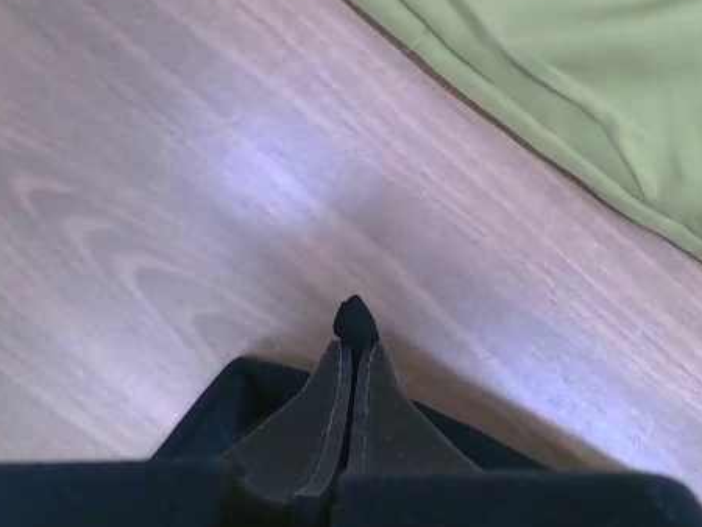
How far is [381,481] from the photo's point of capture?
0.109 ft

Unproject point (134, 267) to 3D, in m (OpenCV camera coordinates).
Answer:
(-0.076, 0.002, 0.220)

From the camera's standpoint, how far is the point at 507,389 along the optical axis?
0.738ft

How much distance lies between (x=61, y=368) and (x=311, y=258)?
0.318 ft

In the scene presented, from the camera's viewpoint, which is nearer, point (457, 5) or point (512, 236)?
point (457, 5)

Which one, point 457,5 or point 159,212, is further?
point 159,212

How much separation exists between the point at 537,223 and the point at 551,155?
0.026 m

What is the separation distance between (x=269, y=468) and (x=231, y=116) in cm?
16.5

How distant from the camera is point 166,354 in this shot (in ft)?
0.726

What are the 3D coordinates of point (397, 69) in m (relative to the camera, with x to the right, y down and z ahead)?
(0.016, -0.069, 0.218)

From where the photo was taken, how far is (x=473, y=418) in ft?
0.740

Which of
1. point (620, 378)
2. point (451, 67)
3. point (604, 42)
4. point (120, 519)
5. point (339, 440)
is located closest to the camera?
point (120, 519)

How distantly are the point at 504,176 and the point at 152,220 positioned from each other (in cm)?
12.7

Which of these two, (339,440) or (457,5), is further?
(457,5)

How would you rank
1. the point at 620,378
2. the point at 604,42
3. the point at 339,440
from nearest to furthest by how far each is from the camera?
the point at 339,440 → the point at 604,42 → the point at 620,378

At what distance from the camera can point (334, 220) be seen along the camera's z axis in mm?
220

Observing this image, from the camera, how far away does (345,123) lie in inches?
8.62

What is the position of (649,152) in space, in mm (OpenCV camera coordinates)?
(99, -37, 197)

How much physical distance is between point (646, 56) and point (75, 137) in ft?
0.622

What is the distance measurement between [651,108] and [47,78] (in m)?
0.202

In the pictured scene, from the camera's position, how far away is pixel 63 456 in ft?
0.729

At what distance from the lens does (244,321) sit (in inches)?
8.71

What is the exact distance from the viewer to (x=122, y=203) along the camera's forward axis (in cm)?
21.8
